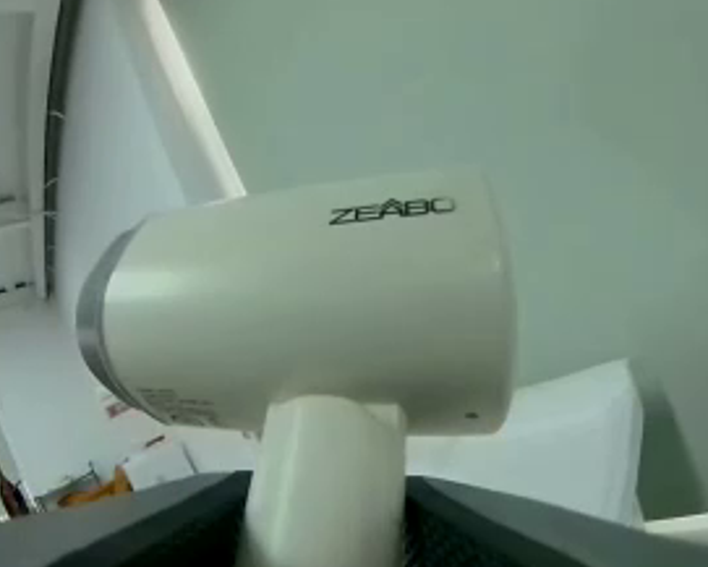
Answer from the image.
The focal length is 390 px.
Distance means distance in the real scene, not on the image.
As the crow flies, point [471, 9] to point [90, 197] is 1.842 m.
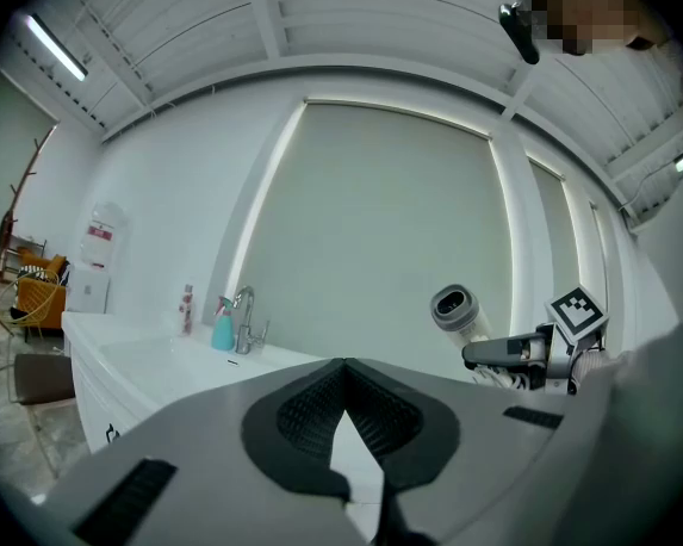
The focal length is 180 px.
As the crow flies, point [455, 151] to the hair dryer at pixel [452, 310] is 1.392 m.
